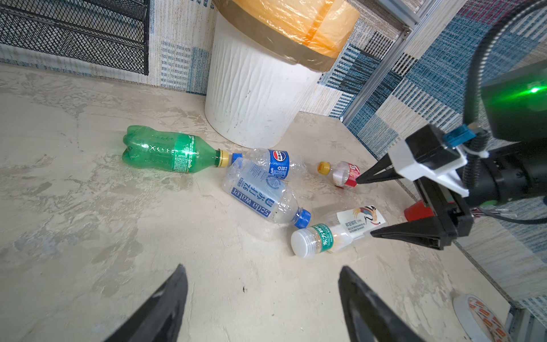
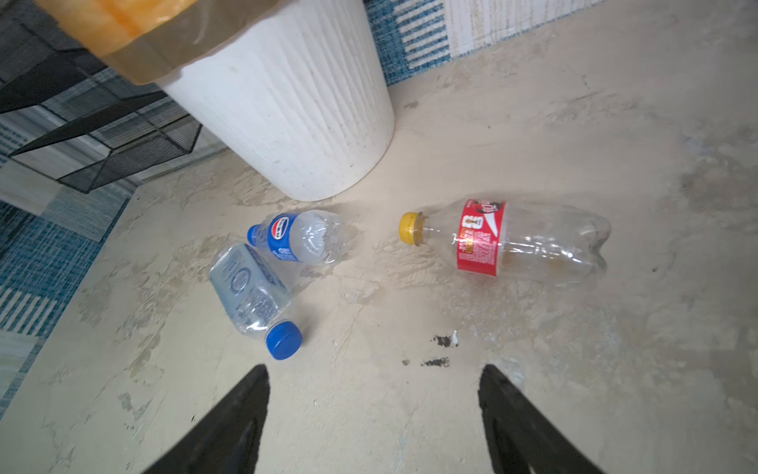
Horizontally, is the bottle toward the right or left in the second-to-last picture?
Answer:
Left.
